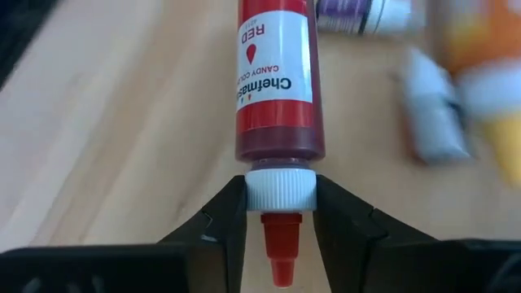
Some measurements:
From this vantage point, how far off is the red food coloring bottle seen at (x=277, y=90)?
[a] 6.7 in
[b] 3.8 in
[c] 1.2 in
[d] 2.1 in
=> [b]
Where along the depth axis is the orange bottle seen at (x=488, y=74), counting from the camera?
[a] 3.6 in
[b] 36.5 in
[c] 16.8 in
[d] 7.8 in
=> [a]
Estimate the sideways and vertical offset of the orange bottle seen at (x=488, y=74) from the gripper's line of sight.
[a] right by 2.7 in; up by 1.9 in
[b] right by 2.7 in; down by 1.9 in
[c] left by 2.7 in; down by 1.9 in
[d] left by 2.7 in; up by 1.9 in
=> [a]
How far must the end effector travel sideways and vertically to aim directly at the red food coloring bottle seen at (x=277, y=90)?
[a] left by 0.2 in; up by 1.6 in
[b] left by 0.2 in; down by 1.6 in
=> [a]
